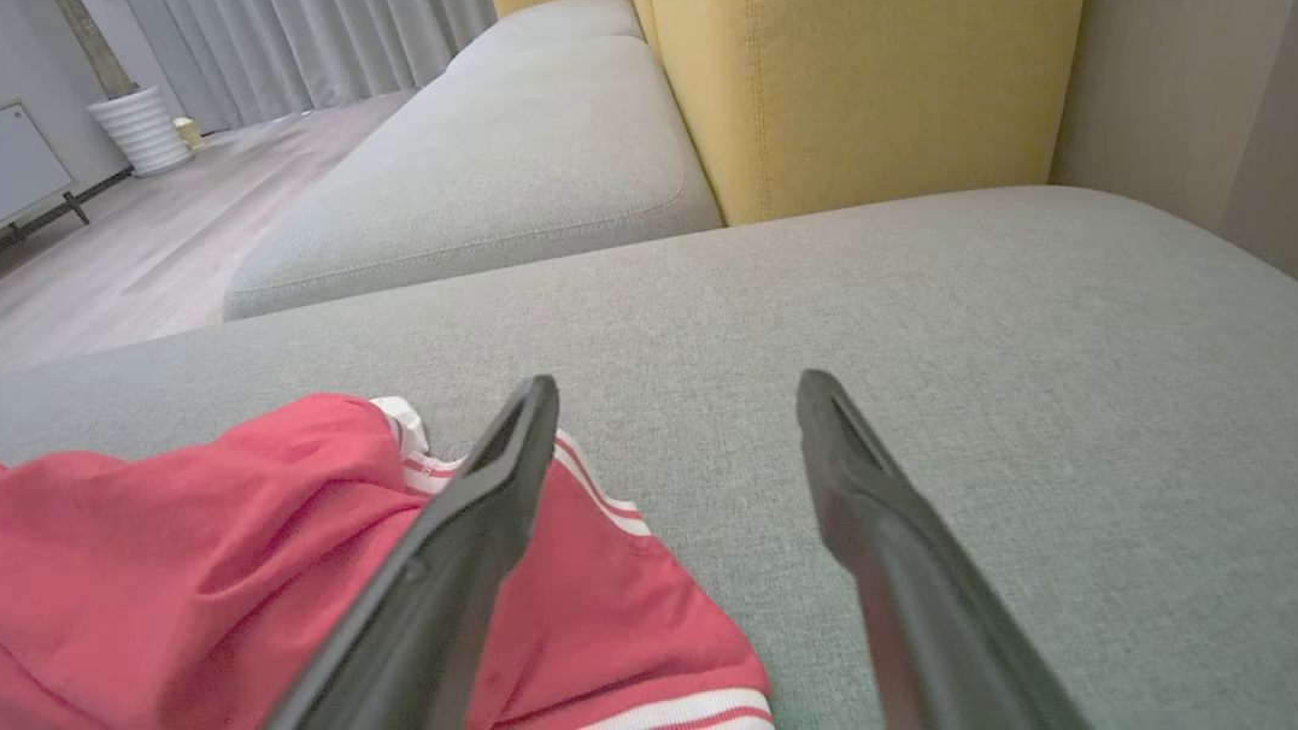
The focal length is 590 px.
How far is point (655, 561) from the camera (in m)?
0.210
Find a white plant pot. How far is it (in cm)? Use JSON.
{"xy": [134, 119], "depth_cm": 277.8}
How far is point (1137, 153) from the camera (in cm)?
49.1
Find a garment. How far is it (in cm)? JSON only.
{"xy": [123, 589], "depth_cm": 18.8}
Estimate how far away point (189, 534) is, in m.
0.178
